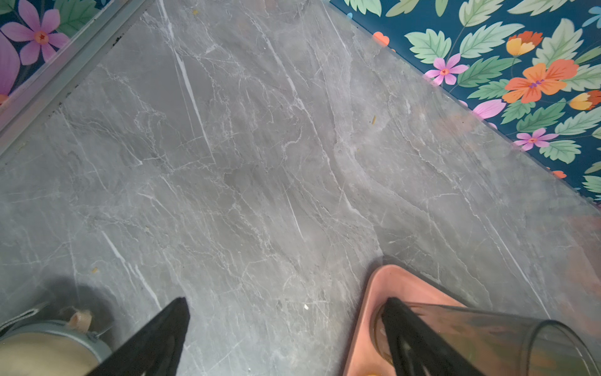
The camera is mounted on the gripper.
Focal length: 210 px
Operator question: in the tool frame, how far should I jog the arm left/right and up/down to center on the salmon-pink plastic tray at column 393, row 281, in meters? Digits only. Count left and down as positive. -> -0.127, 0.125
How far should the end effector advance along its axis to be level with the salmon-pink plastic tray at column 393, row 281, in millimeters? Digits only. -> 122
